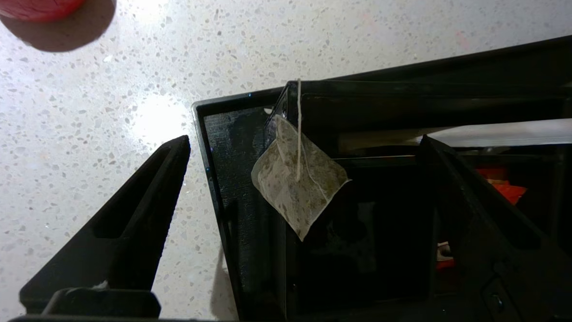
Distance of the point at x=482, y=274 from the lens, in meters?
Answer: 0.081 meters.
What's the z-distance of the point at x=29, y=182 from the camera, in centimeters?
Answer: 19.1 centimeters.
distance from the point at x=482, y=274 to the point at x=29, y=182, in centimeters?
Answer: 24.3 centimeters.
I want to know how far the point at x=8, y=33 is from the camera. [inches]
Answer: 7.9 inches.
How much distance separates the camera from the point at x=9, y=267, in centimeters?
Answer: 18.4 centimeters.
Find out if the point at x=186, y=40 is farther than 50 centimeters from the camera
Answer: Nope.
